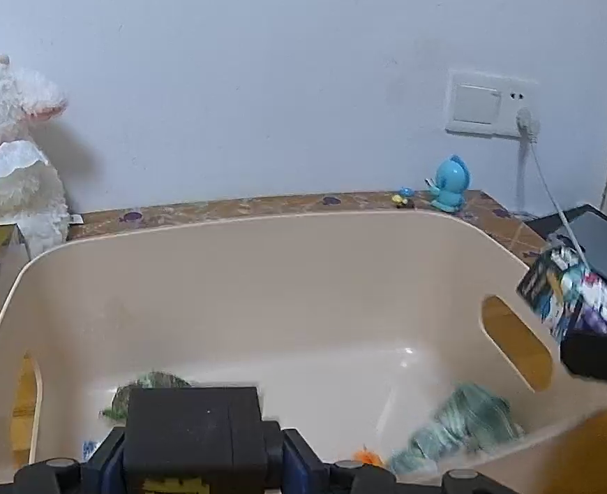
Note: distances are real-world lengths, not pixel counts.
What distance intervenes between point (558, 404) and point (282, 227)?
7.93 inches

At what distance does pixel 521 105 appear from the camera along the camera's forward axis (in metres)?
0.717

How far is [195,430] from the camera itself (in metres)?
0.127

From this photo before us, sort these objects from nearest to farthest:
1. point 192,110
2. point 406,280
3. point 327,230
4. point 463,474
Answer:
point 463,474
point 327,230
point 406,280
point 192,110

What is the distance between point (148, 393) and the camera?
0.450 feet

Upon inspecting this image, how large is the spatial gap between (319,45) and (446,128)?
0.217 meters

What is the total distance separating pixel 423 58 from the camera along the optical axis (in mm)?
645

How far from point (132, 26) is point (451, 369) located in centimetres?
46.8

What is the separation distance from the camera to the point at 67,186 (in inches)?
22.77

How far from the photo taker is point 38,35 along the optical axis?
48.8 cm

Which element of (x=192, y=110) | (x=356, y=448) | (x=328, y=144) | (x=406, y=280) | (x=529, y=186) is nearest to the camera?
(x=356, y=448)

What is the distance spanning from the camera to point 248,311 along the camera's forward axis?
35.3cm

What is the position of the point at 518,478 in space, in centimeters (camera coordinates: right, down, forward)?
(9.7, 9.4, 19.7)

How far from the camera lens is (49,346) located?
11.05 inches

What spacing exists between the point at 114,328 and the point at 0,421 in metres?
0.141

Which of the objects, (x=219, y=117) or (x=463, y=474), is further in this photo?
(x=219, y=117)

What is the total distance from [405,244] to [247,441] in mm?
261

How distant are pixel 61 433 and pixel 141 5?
0.454 m

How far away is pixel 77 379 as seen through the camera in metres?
0.312

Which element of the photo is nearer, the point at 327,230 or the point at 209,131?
the point at 327,230

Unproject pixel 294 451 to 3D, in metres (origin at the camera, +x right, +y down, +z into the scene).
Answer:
(-0.001, 0.051, 0.124)

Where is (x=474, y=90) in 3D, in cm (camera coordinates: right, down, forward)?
(24.5, -22.1, 68.5)

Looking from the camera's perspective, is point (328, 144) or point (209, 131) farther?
point (328, 144)
